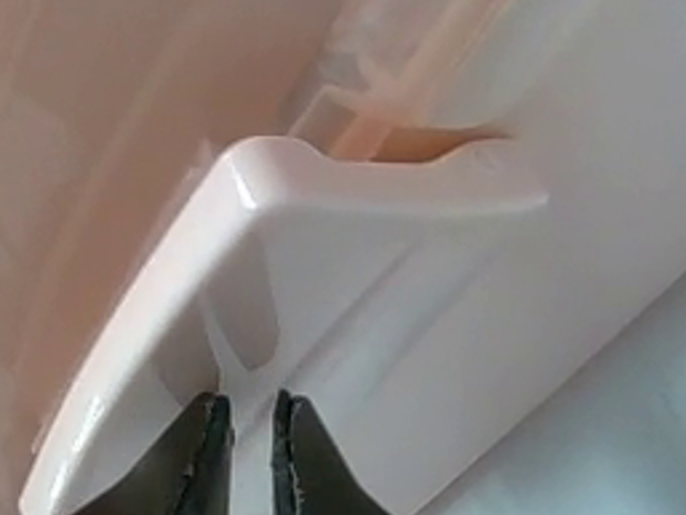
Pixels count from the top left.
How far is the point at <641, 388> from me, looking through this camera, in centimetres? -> About 23.4 centimetres.
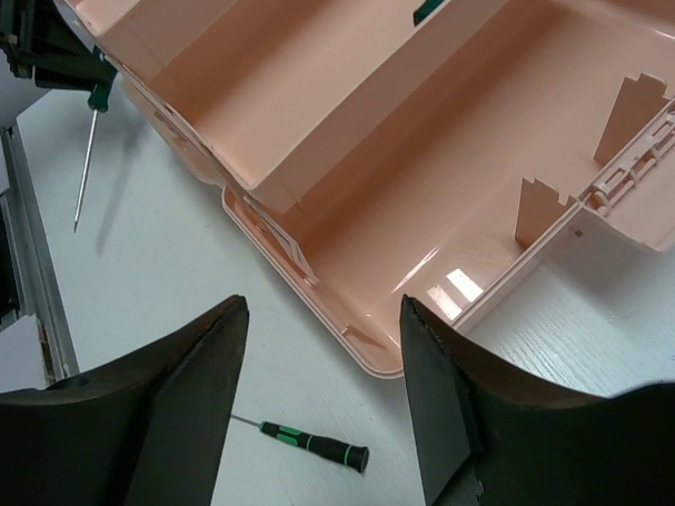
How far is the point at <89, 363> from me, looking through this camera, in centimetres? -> About 47.6 centimetres.
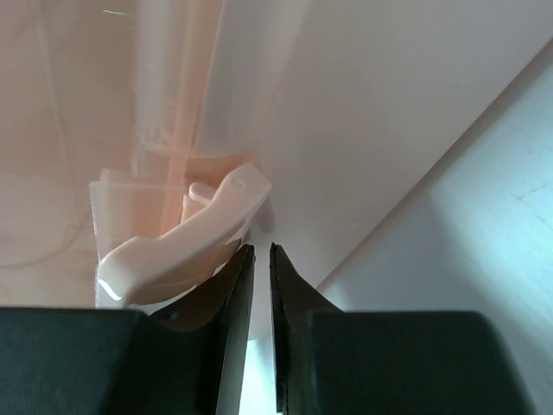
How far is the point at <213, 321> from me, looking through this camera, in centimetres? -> About 6.6 centimetres.
